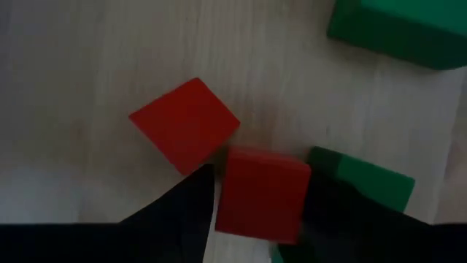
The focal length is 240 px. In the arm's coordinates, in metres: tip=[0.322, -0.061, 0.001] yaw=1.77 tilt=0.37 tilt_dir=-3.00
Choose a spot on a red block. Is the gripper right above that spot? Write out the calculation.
Red block: pixel (262, 193)
Spot straight below the gripper: (256, 174)
Offset right in the image ≈ -0.001 m
Offset up in the image ≈ -0.002 m
Image right, in the arm's axes = (cos(yaw), sin(yaw)) = (cos(1.77), sin(1.77)) = (-0.198, 0.980)
Image up, in the arm's axes = (-sin(yaw), cos(yaw)) = (-0.980, -0.198)
Move = offset right × image right + offset up × image up = -0.001 × (-0.198, 0.980) + (-0.002) × (-0.980, -0.198) = (0.002, -0.001) m
New position = tip + move = (0.322, -0.061) + (0.002, -0.001) = (0.324, -0.062) m
Distance to move = √(0.002² + (-0.001)²) = 0.002 m
Lined up (within 0.02 m)? 0.002 < 0.02, so yes
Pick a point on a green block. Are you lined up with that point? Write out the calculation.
Green block: pixel (364, 183)
Spot straight below the gripper: (256, 174)
Offset right in the image ≈ 0.036 m
Offset up in the image ≈ 0.001 m
Image right, in the arm's axes = (cos(yaw), sin(yaw)) = (cos(1.77), sin(1.77)) = (-0.198, 0.980)
Image up, in the arm's axes = (-sin(yaw), cos(yaw)) = (-0.980, -0.198)
Move = offset right × image right + offset up × image up = 0.036 × (-0.198, 0.980) + 0.001 × (-0.980, -0.198) = (-0.008, 0.035) m
New position = tip + move = (0.322, -0.061) + (-0.008, 0.035) = (0.314, -0.026) m
Distance to move = √((-0.008)² + 0.035²) = 0.036 m
Lined up (within 0.02 m)? 0.036 ≥ 0.02, so no
